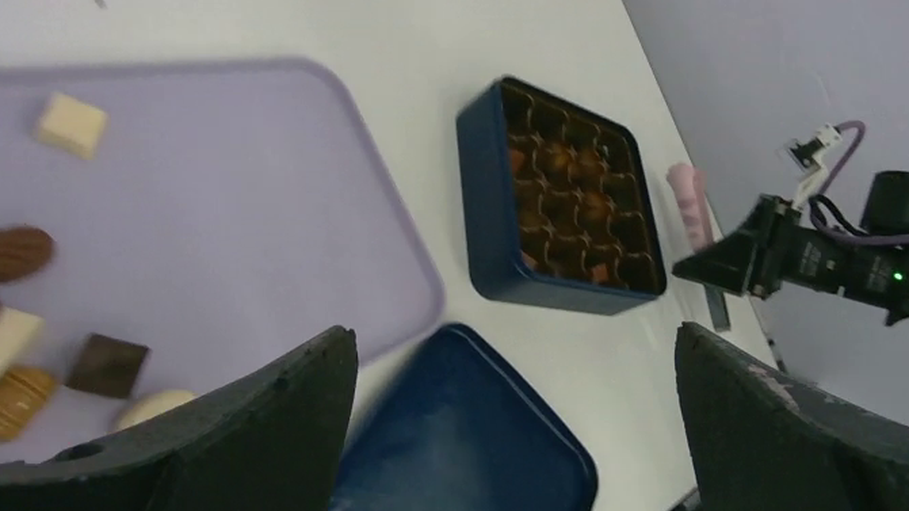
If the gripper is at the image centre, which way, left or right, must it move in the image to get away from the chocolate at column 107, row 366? Right.
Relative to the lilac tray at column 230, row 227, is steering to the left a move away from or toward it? Toward.
